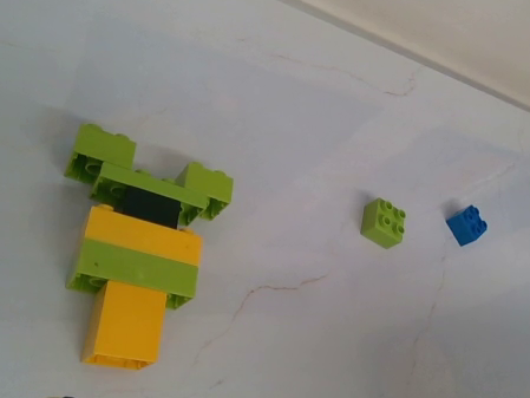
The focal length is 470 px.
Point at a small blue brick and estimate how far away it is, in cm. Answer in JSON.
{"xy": [465, 224], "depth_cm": 46.7}
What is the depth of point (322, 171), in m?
0.396
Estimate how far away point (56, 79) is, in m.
0.289
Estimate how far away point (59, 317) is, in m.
0.246
